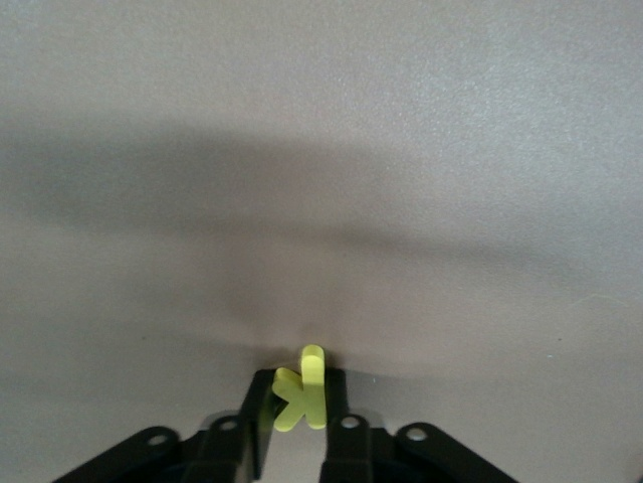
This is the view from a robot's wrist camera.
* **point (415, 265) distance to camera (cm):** 14
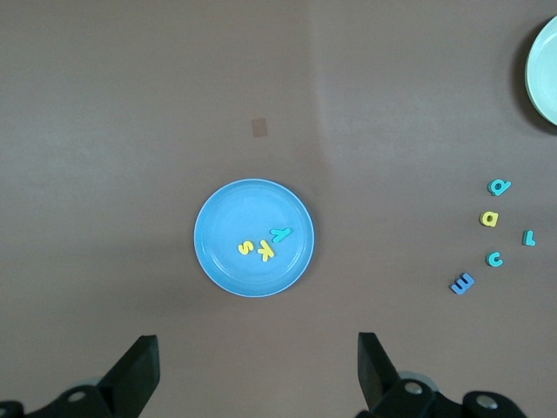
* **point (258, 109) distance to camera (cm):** 56
